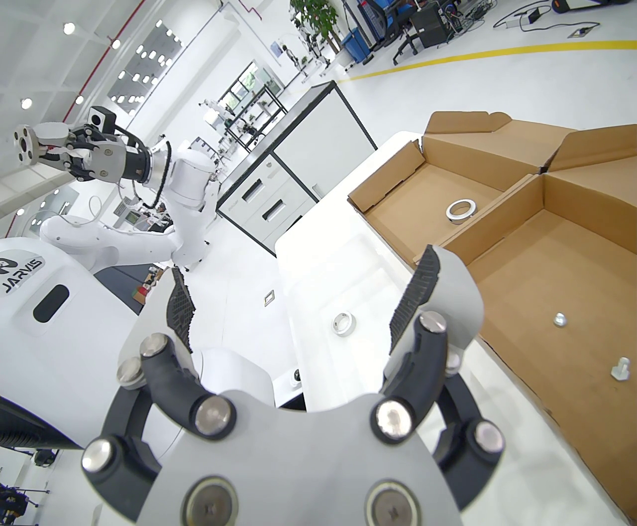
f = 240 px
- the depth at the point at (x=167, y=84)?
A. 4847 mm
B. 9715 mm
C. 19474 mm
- A
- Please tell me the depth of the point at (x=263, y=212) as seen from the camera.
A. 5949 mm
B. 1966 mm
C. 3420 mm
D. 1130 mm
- D
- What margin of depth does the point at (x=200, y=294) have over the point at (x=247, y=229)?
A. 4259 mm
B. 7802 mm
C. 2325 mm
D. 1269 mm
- C
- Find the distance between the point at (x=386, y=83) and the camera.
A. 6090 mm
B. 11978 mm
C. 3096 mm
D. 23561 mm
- C
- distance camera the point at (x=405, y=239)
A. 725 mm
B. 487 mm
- B
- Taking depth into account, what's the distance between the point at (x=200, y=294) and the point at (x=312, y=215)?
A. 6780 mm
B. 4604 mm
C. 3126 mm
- C
